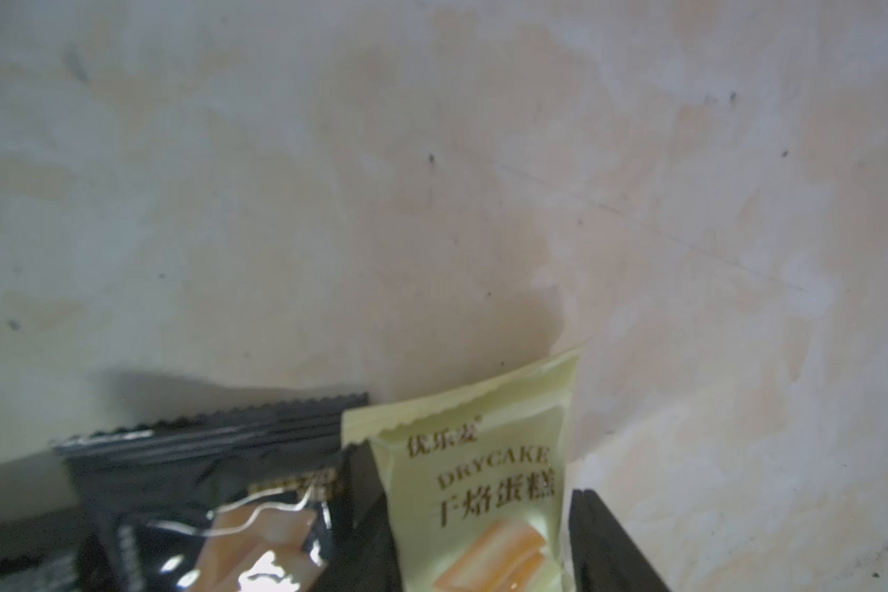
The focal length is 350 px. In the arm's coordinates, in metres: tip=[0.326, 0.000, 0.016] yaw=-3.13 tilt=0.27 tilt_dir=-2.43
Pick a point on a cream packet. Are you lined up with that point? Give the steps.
Cream packet: pixel (463, 431)
Spot straight below the gripper: (493, 491)
Offset right in the image ≈ -0.009 m
Offset up in the image ≈ 0.026 m
Image right, in the arm's axes = (cos(yaw), sin(yaw)) = (cos(-3.13), sin(-3.13)) = (-1.000, -0.012)
Image up, in the arm's axes = (-sin(yaw), cos(yaw)) = (0.012, -1.000)
Move = offset right × image right + offset up × image up = -0.009 × (-1.000, -0.012) + 0.026 × (0.012, -1.000) = (0.009, -0.026) m
Target = tip + move = (0.326, 0.000) + (0.009, -0.026) = (0.335, -0.026) m
Distance to move = √(0.009² + (-0.026)²) = 0.028 m
Lined up (within 0.02 m)? 0.028 ≥ 0.02, so no
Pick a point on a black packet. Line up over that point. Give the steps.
Black packet: pixel (212, 453)
Spot straight below the gripper: (493, 491)
Offset right in the image ≈ -0.062 m
Offset up in the image ≈ 0.022 m
Image right, in the arm's axes = (cos(yaw), sin(yaw)) = (cos(-3.13), sin(-3.13)) = (-1.000, -0.012)
Image up, in the arm's axes = (-sin(yaw), cos(yaw)) = (0.012, -1.000)
Move = offset right × image right + offset up × image up = -0.062 × (-1.000, -0.012) + 0.022 × (0.012, -1.000) = (0.062, -0.021) m
Target = tip + move = (0.326, 0.000) + (0.062, -0.021) = (0.388, -0.021) m
Distance to move = √(0.062² + (-0.021)²) = 0.065 m
Lined up before the move (within 0.02 m)? 0.065 ≥ 0.02, so no
